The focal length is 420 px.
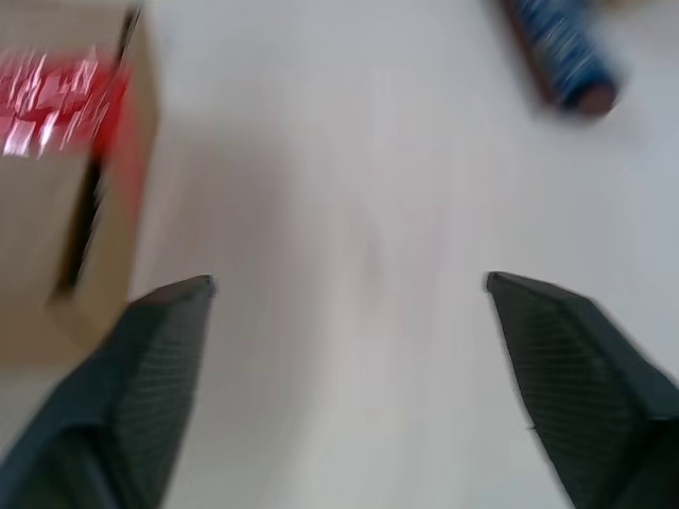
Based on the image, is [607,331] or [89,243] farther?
[89,243]

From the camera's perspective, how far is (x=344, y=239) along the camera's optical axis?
0.212 m

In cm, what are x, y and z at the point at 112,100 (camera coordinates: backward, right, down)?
(-15.6, -8.3, -5.7)

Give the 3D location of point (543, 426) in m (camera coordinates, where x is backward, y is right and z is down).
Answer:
(-0.077, 0.039, 0.033)

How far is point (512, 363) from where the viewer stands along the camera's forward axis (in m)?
0.090

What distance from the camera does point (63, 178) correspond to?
0.449 ft

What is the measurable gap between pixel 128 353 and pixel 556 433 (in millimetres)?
73

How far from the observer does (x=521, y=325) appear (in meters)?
0.086

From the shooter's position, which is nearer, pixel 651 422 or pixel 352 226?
pixel 651 422

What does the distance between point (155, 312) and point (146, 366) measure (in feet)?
0.039

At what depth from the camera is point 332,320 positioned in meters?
0.186

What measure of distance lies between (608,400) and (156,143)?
22.5 centimetres

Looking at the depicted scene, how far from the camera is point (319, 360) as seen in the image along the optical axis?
17.5 cm

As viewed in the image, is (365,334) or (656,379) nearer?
(656,379)

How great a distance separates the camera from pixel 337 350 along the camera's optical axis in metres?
0.179

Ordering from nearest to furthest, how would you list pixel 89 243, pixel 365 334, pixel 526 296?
1. pixel 526 296
2. pixel 89 243
3. pixel 365 334

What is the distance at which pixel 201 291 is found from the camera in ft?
0.300

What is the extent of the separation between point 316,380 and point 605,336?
4.76 inches

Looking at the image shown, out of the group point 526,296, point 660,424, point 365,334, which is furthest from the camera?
point 365,334

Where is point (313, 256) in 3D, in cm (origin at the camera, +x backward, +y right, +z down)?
(-20.4, -1.0, 0.2)

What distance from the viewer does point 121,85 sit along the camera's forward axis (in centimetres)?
16.1

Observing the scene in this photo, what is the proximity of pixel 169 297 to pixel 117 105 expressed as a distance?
0.111 meters
